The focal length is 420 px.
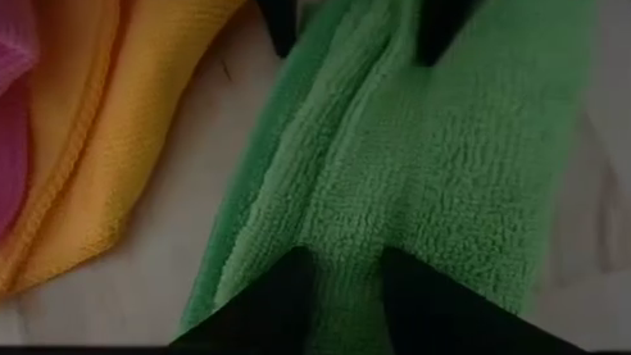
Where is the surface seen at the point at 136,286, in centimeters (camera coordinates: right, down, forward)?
(-5.5, 3.3, 12.5)

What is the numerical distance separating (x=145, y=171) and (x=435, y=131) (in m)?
0.083

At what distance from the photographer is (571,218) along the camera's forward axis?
0.381ft

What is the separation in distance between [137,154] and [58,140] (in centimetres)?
2.8

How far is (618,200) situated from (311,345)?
0.095m

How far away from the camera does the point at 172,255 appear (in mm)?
126

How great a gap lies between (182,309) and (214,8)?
89 mm

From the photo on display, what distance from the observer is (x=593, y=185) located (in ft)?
0.385

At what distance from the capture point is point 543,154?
4.20 inches

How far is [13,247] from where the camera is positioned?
4.90 inches

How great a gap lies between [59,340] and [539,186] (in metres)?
0.146

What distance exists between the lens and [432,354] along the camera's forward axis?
7.5 cm

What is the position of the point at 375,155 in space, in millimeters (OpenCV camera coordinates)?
(15, -6, 107)

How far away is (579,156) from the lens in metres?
0.119

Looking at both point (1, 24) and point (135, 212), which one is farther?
point (135, 212)

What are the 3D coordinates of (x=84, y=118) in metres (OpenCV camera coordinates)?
(-0.069, -0.017, 0.124)

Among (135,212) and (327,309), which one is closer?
(327,309)

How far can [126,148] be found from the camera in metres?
0.119

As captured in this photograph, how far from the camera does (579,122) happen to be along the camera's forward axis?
4.77 inches

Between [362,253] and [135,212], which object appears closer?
[362,253]
